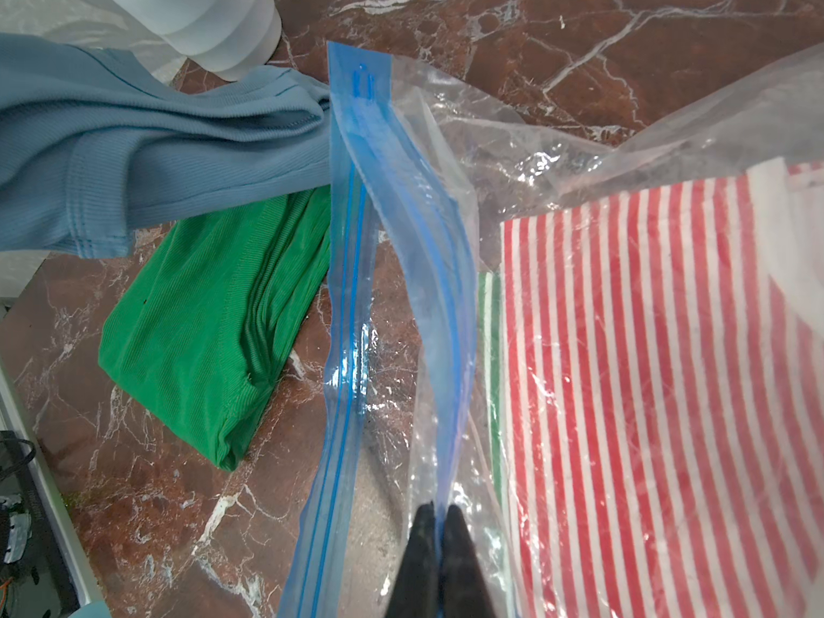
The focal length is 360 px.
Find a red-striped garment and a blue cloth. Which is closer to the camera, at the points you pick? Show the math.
Red-striped garment: pixel (712, 439), depth ≈ 16.9 cm
Blue cloth: pixel (75, 154), depth ≈ 19.8 cm
Comparison: 16.9 < 19.8
Closer: red-striped garment
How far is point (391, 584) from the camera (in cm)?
21.9
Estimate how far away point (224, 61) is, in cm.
35.8
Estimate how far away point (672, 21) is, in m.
0.247
